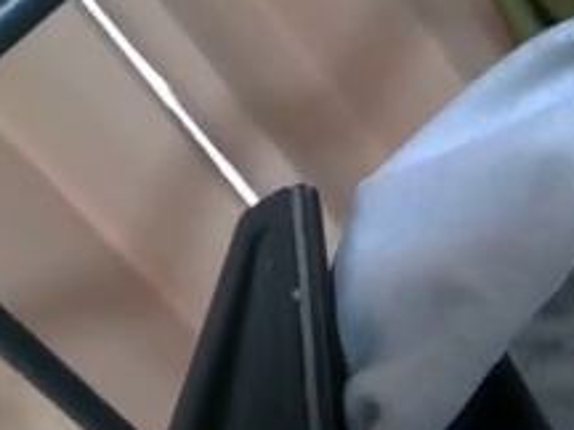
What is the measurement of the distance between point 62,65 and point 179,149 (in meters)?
0.109

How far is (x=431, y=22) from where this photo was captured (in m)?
0.698

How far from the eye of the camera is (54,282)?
0.686m

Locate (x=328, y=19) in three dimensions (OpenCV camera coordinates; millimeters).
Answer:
(32, -148, 667)

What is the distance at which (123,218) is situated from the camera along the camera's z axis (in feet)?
2.230

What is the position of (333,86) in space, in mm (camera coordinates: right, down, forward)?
(37, -101, 690)

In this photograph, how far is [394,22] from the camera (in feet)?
2.249

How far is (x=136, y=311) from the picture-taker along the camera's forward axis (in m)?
0.716

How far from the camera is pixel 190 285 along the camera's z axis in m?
0.724

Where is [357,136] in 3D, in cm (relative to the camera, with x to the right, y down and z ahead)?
(5.9, -6.4, 72.1)

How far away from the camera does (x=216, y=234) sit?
710 millimetres

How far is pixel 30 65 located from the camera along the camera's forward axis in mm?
616

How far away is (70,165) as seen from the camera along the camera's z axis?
0.652 metres
